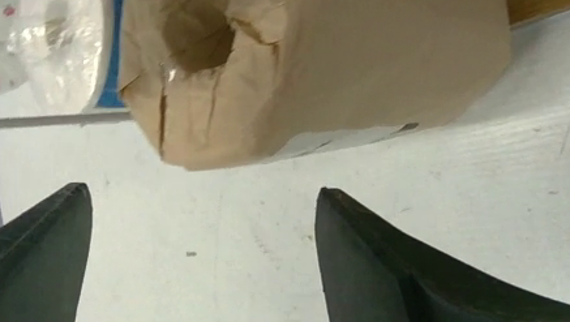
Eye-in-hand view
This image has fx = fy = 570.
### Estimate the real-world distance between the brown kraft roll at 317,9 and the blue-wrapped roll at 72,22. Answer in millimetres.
186 mm

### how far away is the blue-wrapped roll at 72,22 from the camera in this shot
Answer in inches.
Roughly 11 in from the viewpoint.

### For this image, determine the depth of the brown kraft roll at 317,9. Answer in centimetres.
That's 15 cm.

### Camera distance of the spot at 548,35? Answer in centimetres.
23 cm, roughly.

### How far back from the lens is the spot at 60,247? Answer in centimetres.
Depth: 11 cm.

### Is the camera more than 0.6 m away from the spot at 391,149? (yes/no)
No

